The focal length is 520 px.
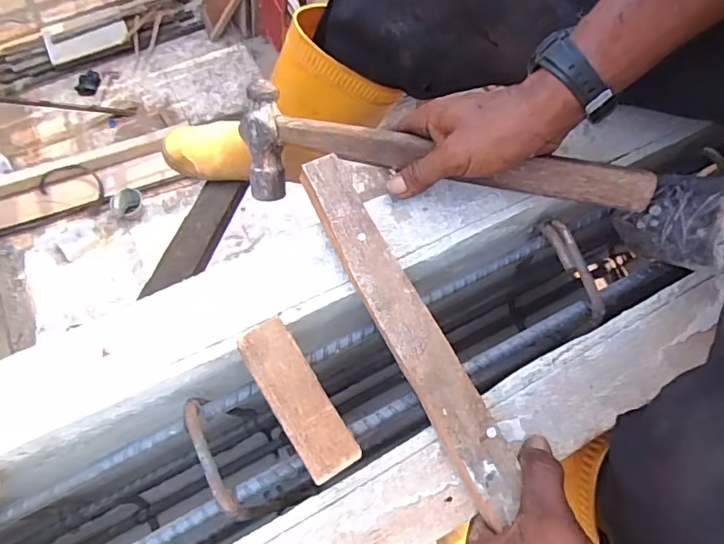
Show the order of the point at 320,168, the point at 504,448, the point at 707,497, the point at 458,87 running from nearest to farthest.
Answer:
the point at 707,497, the point at 504,448, the point at 320,168, the point at 458,87

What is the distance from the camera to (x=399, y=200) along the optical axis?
409mm

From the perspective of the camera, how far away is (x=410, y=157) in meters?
0.408

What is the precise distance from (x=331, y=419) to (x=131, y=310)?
0.548ft

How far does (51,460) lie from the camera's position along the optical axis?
37.7 centimetres

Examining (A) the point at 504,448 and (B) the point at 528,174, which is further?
(B) the point at 528,174

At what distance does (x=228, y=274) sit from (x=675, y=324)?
0.322 meters

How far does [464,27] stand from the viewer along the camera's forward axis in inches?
17.87

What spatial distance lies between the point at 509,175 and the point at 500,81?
17.1 cm

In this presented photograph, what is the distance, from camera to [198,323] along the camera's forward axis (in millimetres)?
369

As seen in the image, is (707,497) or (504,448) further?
(504,448)

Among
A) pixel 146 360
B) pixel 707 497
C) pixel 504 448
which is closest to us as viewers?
pixel 707 497

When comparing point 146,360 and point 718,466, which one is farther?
point 146,360

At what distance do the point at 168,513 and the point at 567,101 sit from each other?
539 millimetres

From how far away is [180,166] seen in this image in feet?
2.742

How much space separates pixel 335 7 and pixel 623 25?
31.3 cm

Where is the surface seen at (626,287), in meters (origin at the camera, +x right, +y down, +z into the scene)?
(0.201, 0.012, 0.395)

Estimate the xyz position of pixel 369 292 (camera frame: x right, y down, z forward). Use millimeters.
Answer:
(5, 14, 361)

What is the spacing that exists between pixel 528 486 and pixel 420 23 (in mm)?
391

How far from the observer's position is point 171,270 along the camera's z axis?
0.802 metres

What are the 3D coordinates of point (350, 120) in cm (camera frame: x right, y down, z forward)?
(-1.4, -18.7, 64.6)

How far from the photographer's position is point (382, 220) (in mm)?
405

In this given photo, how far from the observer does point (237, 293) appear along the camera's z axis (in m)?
0.379
